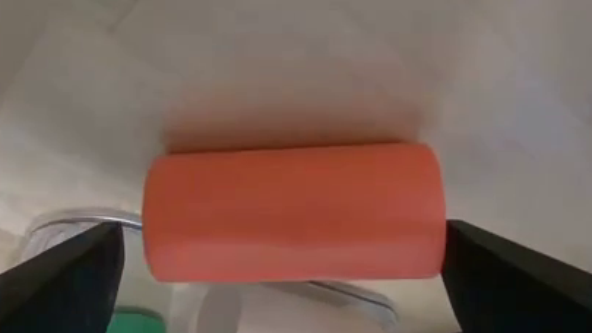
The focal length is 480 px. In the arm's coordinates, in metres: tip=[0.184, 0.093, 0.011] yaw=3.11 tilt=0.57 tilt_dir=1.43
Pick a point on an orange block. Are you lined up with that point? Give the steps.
Orange block: pixel (315, 213)
Going straight down, the gripper lands at: (285, 240)
Offset right in the image ~ 0.004 m
Offset up in the image ~ 0.017 m
Image right, in the arm's axes = (cos(yaw), sin(yaw)) = (cos(3.11), sin(3.11)) = (-1.000, 0.032)
Image up, in the arm's axes = (-sin(yaw), cos(yaw)) = (-0.032, -1.000)
Move = offset right * image right + offset up * image up = 0.004 * (-1.000, 0.032) + 0.017 * (-0.032, -1.000) = (-0.005, -0.017) m
New position = tip + move = (0.184, 0.093) + (-0.005, -0.017) = (0.179, 0.076) m
Distance to move = sqrt((-0.005)**2 + (-0.017)**2) = 0.018 m
Lined up (within 0.02 m)? 0.018 < 0.02, so yes
